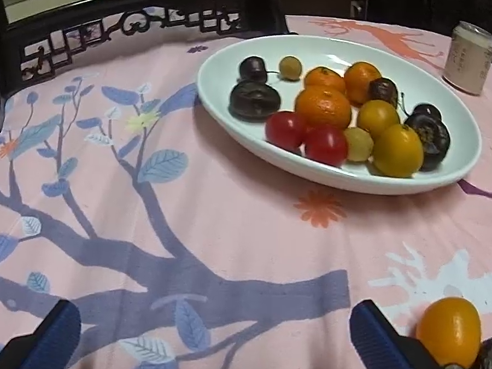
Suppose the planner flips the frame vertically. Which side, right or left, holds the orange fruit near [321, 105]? right
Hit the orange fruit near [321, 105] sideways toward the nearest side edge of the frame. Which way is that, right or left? right
